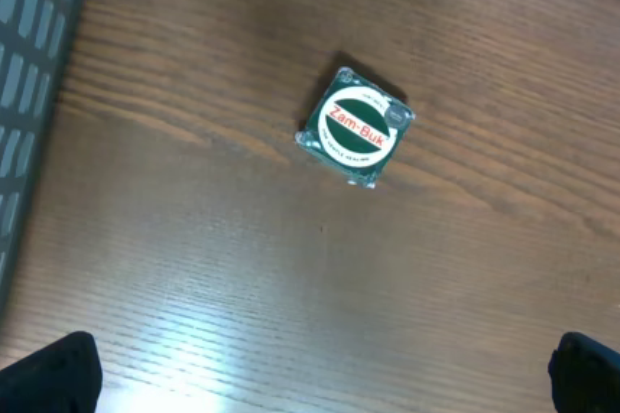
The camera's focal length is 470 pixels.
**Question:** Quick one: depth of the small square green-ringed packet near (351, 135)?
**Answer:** The small square green-ringed packet near (351, 135) sits about 12.8 inches away.

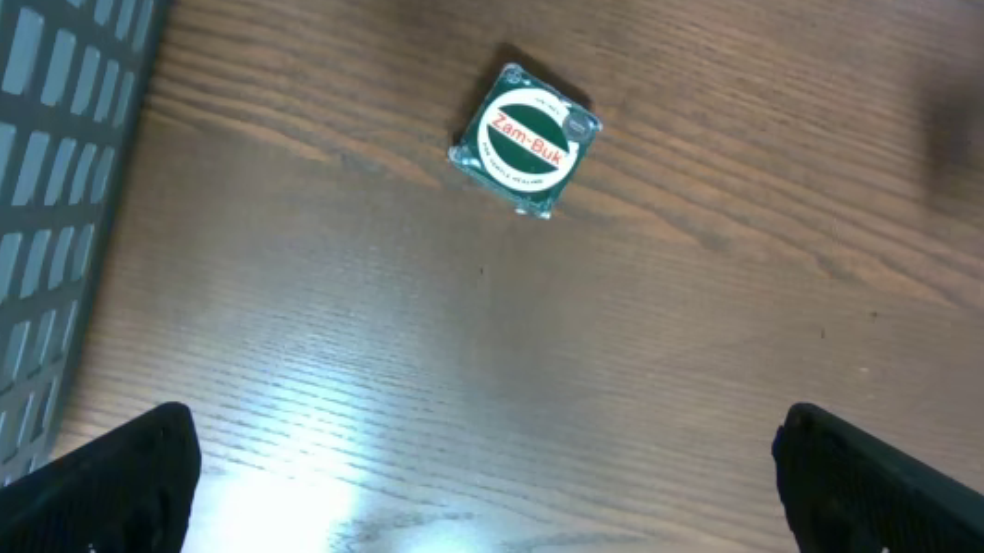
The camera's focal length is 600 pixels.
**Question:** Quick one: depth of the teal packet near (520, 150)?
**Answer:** The teal packet near (520, 150) sits about 12.7 inches away.

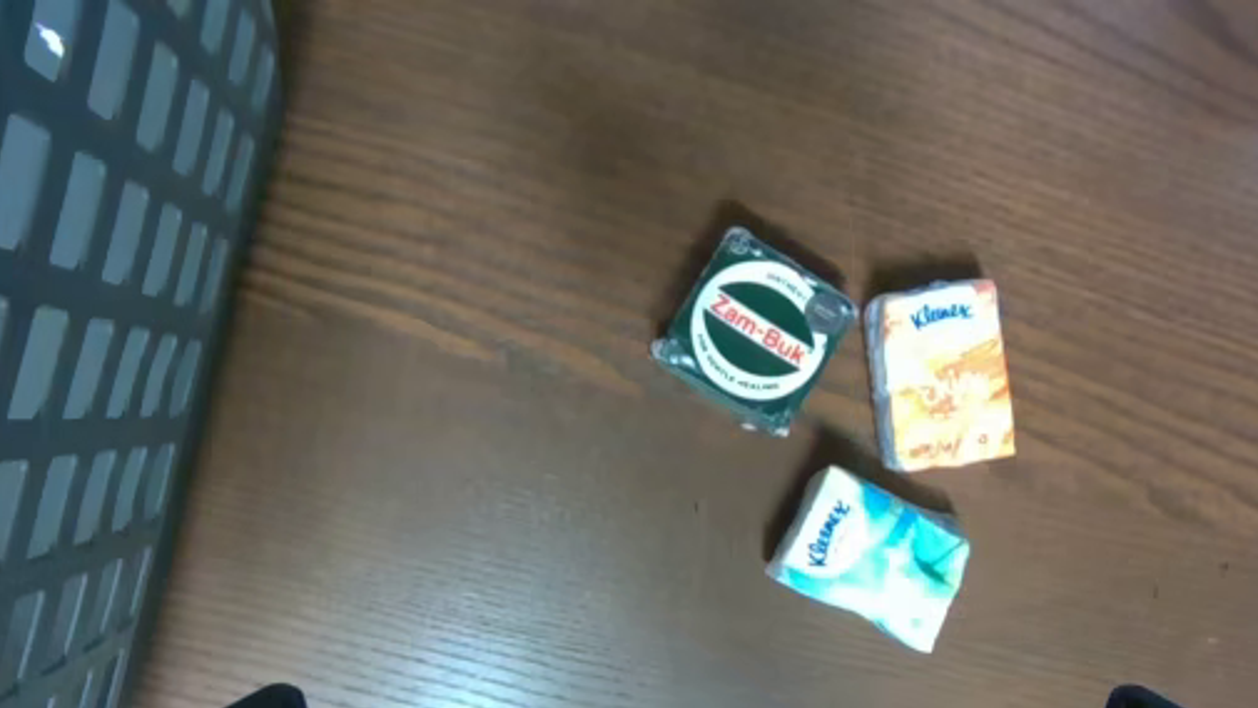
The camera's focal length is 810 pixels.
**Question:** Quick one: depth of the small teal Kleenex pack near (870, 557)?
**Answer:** The small teal Kleenex pack near (870, 557) sits about 12.7 inches away.

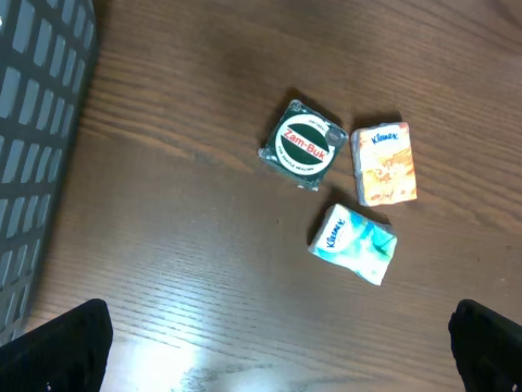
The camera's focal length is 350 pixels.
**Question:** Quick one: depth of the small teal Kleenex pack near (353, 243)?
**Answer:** The small teal Kleenex pack near (353, 243) sits about 12.7 inches away.

